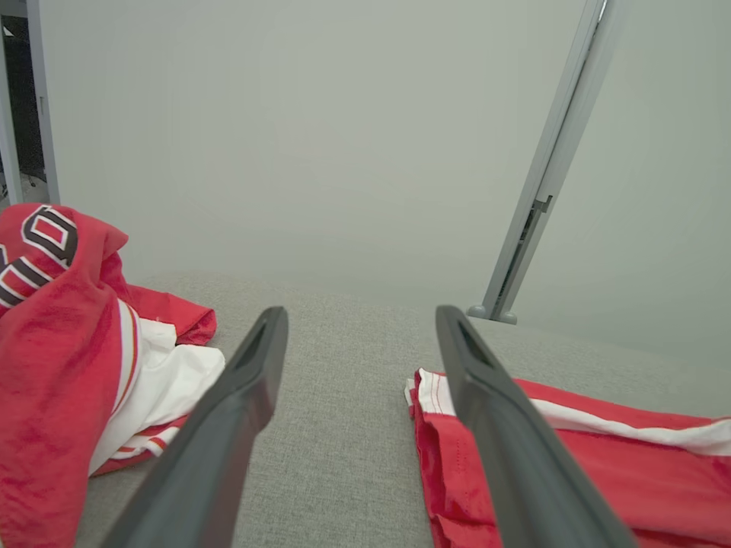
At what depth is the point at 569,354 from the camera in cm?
42.7

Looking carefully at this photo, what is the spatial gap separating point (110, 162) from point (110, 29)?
0.238 metres

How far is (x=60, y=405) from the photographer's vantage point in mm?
165

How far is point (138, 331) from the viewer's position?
226 mm

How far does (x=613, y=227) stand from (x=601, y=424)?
59.0cm

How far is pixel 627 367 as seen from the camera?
42.0cm

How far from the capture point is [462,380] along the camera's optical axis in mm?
80

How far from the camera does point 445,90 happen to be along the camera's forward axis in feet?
2.184

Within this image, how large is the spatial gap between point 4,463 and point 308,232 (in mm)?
655

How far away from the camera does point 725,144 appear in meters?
0.652

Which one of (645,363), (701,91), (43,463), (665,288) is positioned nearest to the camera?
(43,463)

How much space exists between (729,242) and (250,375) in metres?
0.990

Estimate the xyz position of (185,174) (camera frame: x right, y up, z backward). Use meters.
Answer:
(-0.358, 0.198, -0.753)

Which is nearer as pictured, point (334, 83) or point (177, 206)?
point (334, 83)

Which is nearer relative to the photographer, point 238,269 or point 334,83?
point 334,83

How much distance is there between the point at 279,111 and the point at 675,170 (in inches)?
29.24

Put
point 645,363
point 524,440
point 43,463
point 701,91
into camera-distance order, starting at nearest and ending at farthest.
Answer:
point 524,440 < point 43,463 < point 645,363 < point 701,91

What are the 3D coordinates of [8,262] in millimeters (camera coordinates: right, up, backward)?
(-188, 6, -192)

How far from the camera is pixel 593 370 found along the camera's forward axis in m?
0.395

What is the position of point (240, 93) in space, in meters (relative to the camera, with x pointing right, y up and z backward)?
(-0.227, 0.327, -0.691)

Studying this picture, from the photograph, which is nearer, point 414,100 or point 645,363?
point 645,363

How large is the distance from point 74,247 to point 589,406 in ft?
1.205

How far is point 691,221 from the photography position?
0.708 m
